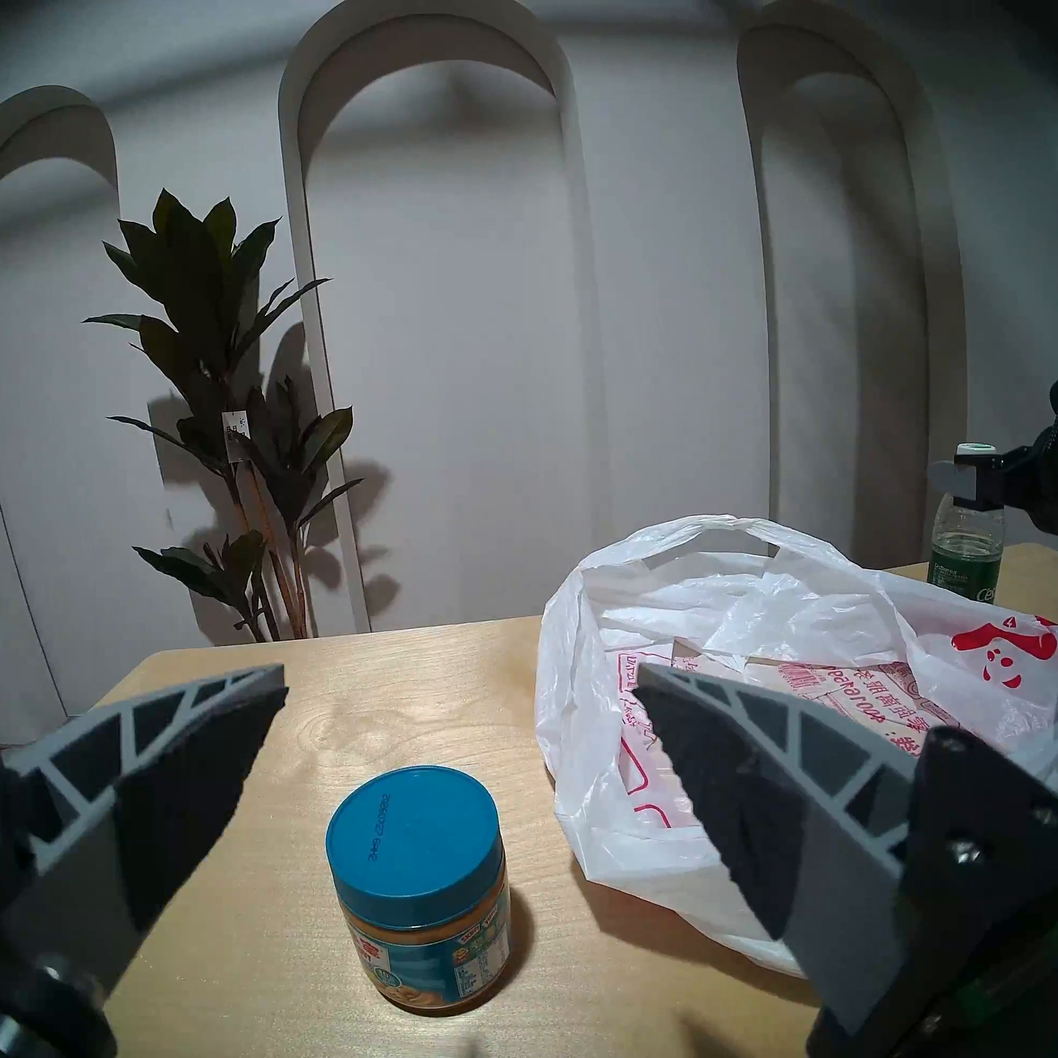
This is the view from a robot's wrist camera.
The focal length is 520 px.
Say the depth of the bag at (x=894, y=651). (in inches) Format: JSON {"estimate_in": 15.2}
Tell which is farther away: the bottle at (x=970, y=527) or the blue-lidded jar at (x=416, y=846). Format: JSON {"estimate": "bottle"}
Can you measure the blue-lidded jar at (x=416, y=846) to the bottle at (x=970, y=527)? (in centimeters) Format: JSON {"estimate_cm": 47.3}
